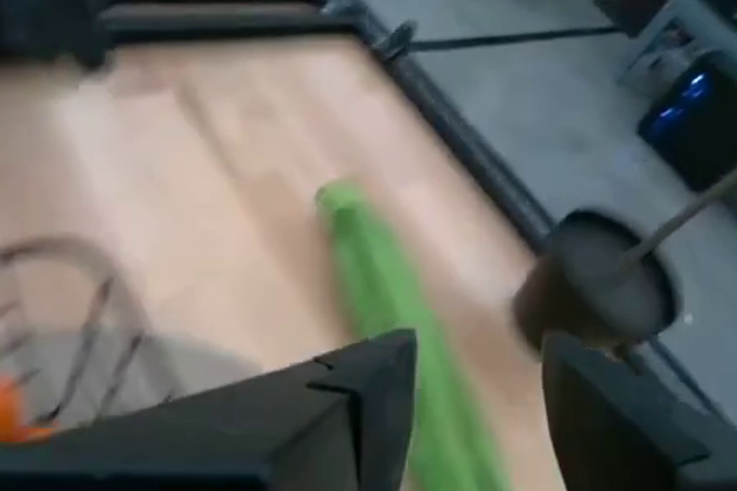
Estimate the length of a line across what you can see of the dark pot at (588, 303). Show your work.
Real span ≈ 12.4 cm
Opposite edges: (525, 281), (670, 275)
Apparent span = √((670 − 525)² + (281 − 275)²) = 145 px
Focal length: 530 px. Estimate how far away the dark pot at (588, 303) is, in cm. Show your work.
Distance = focal length × real span ÷ apparent span = 530 × 12.4 ÷ 145 = 45.3 cm
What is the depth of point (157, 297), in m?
0.357
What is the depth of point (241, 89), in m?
0.504
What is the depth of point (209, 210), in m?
0.413
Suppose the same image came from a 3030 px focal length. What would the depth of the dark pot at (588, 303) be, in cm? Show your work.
Distance = focal length × real span ÷ apparent span = 3030 × 12.4 ÷ 145 = 259.1 cm
